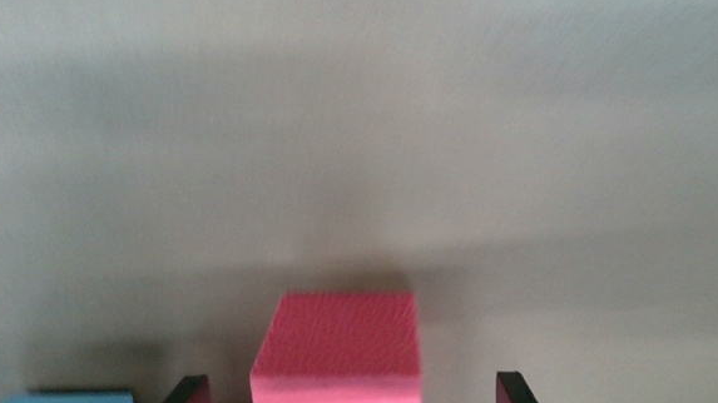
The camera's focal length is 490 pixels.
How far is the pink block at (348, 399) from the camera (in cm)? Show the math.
Physical size ≈ 5.4 cm
Edge pixels: (253, 399), (420, 399)
Size in pixels = 420 − 253 = 167 px
Depth = focal length × physical size / size in pixels = 490 × 5.4 / 167 = 15.8 cm
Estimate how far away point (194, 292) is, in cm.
22.3
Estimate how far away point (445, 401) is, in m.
0.242
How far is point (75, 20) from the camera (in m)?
0.186
